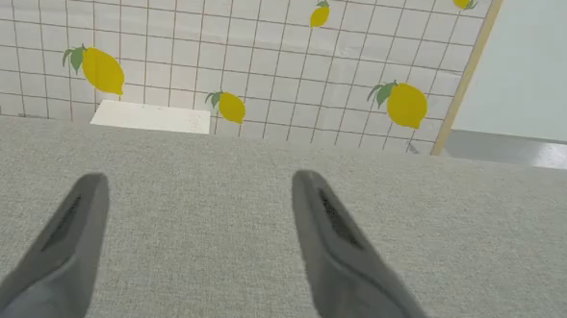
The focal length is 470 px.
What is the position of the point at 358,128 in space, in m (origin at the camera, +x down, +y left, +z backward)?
(-0.062, -0.141, -0.970)

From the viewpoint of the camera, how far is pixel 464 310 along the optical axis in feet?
0.898

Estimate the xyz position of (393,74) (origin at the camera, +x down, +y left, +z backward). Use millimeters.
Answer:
(-157, -194, -919)

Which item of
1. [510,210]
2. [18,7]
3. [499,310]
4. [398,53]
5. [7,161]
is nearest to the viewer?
[499,310]

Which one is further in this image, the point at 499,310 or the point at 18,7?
the point at 18,7

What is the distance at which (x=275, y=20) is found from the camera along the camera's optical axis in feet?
2.742

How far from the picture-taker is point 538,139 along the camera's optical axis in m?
1.263

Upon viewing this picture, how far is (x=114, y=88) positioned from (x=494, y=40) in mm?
810

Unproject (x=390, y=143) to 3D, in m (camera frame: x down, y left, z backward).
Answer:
(-0.032, -0.204, -0.991)

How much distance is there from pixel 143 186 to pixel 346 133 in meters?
0.693

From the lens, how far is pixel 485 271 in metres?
0.307

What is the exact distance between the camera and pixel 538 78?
3.838ft

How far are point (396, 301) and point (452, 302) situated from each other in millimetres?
225

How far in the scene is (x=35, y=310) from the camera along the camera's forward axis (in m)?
0.068

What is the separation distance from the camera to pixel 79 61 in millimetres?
820

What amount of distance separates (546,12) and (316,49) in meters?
0.538

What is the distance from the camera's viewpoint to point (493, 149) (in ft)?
4.112

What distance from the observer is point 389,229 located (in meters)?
0.325

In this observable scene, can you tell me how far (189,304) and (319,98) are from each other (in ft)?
2.383

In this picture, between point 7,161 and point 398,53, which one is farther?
point 398,53

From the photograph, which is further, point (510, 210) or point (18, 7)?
point (18, 7)

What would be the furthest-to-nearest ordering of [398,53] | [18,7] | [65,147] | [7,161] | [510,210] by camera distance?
1. [398,53]
2. [18,7]
3. [510,210]
4. [65,147]
5. [7,161]

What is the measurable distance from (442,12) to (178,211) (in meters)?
0.722
